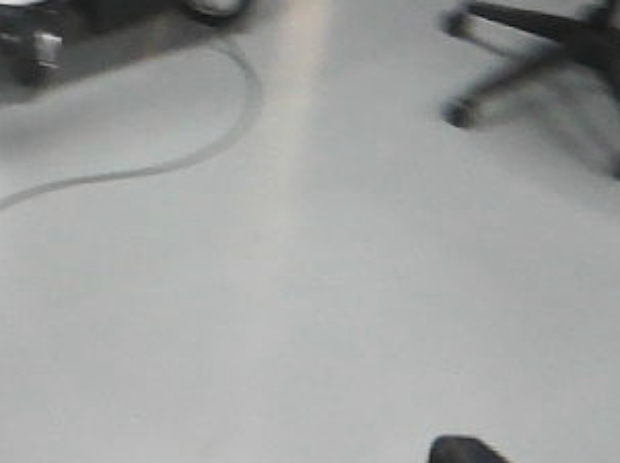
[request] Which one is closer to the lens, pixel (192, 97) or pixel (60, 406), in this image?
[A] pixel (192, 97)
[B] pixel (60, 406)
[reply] [B] pixel (60, 406)
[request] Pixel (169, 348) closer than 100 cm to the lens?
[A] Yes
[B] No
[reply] [B] No
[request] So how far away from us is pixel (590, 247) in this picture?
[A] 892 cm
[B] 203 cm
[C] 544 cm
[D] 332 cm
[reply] [B] 203 cm
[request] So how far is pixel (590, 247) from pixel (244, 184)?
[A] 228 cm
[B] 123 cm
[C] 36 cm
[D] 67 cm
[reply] [D] 67 cm
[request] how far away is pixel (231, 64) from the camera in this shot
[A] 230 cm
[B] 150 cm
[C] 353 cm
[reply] [A] 230 cm
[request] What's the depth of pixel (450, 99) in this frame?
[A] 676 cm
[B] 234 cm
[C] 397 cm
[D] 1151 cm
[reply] [B] 234 cm
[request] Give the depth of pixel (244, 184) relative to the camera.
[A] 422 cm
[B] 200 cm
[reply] [B] 200 cm
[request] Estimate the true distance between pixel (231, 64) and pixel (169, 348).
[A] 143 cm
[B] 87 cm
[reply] [B] 87 cm
